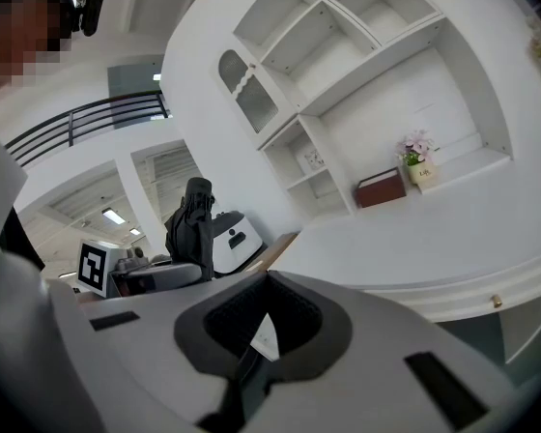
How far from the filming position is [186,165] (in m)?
2.884

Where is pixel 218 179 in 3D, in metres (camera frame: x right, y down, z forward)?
(-0.605, -0.427, 1.611)

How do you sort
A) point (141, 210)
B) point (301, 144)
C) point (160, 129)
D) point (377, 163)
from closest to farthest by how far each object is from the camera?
point (377, 163) < point (301, 144) < point (141, 210) < point (160, 129)

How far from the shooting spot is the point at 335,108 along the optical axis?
0.585 m

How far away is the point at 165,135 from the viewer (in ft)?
5.327

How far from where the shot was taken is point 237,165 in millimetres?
1295

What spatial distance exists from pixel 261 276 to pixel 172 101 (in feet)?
8.970

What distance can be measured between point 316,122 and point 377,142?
1.027 feet

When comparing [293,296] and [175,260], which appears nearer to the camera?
[293,296]

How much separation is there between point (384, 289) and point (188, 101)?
7.358 ft

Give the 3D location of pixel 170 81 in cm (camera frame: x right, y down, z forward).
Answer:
(-152.0, -197.6, 138.4)

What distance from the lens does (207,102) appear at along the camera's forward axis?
3.763ft

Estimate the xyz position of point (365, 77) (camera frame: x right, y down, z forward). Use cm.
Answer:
(40.0, -56.1, 38.1)

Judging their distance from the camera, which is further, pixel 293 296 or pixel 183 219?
pixel 183 219

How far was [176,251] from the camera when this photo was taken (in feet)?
0.561

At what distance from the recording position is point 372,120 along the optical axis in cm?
51.1

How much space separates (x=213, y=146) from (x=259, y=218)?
926mm

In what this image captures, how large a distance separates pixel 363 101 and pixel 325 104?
0.194 meters

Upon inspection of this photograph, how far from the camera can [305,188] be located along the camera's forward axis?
0.874 metres

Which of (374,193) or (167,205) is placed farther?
(167,205)

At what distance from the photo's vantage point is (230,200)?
1.652 meters

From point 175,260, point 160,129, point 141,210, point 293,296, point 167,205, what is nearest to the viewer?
point 293,296

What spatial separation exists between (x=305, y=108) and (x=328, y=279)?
0.622 metres
